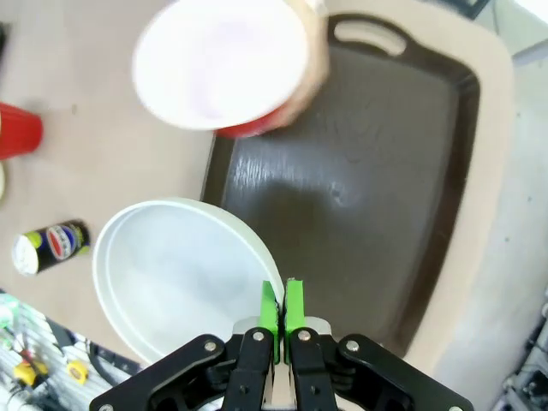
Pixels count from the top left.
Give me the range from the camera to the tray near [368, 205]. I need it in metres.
0.344 metres

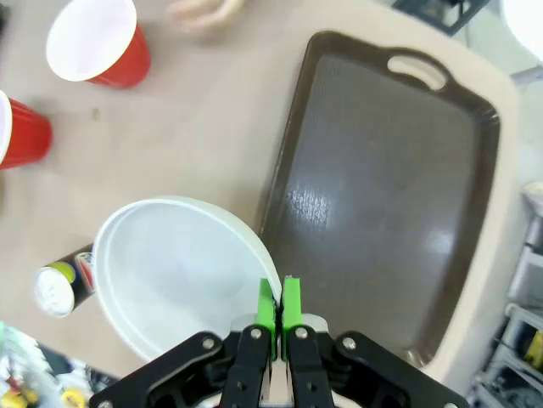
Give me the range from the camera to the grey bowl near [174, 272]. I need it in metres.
0.173 metres

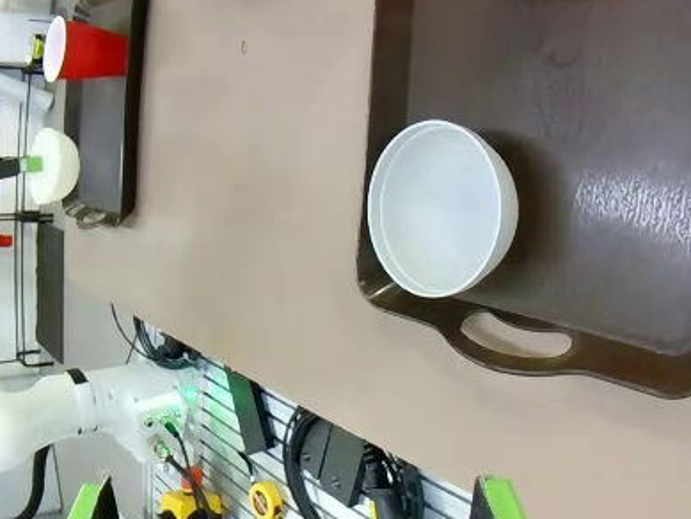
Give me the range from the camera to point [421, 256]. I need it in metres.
0.457 metres

